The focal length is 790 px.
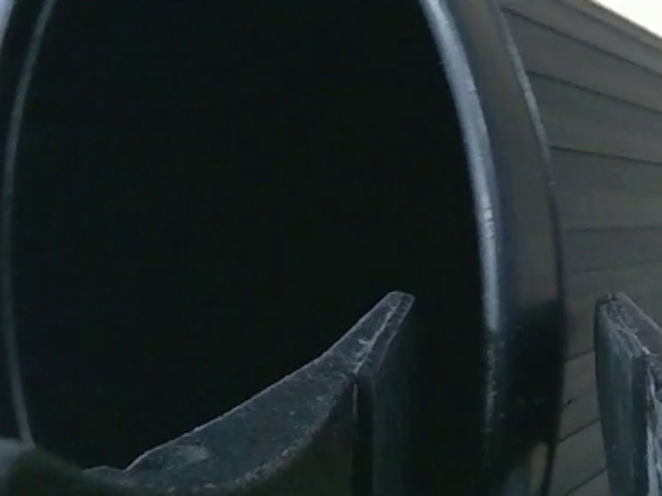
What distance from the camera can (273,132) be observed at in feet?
0.949

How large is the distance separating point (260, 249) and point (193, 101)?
0.187ft

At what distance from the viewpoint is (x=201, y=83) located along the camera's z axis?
28.0 centimetres

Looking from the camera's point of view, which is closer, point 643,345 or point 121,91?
point 643,345

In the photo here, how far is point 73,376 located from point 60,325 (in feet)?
0.058

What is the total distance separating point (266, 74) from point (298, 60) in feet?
0.041

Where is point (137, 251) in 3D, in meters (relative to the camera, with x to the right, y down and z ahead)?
(-0.065, 0.001, 0.295)

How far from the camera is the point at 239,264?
0.980ft

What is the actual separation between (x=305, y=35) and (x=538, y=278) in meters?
0.163

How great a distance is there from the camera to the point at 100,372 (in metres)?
0.292

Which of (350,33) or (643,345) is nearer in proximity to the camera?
(643,345)

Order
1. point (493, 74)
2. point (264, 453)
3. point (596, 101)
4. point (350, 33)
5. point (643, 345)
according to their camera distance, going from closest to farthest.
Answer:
point (264, 453) < point (643, 345) < point (493, 74) < point (596, 101) < point (350, 33)

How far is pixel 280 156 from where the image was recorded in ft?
0.960

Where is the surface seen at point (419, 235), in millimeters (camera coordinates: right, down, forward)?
(33, -5, 294)

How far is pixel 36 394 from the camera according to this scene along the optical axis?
0.288 m

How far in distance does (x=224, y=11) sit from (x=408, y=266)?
108mm

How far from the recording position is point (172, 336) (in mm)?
296

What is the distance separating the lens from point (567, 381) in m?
0.141

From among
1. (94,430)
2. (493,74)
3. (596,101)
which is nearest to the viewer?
(493,74)

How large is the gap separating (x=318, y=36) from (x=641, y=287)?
143mm

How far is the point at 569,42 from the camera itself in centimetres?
16.8

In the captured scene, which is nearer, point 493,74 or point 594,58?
point 493,74

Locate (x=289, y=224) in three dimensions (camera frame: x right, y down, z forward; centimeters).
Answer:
(-1.4, -0.9, 29.9)
